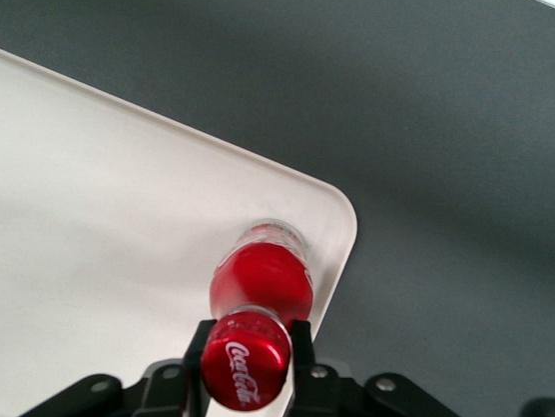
The depth of the coke bottle @ [259, 282] is 153 mm.
The estimated depth of the tray @ [79, 210] from the camera is 285 mm.
In this image, the depth of point [95, 286] is roughly 286 mm.
Point [340, 84] lies at roughly 298 mm from the camera.
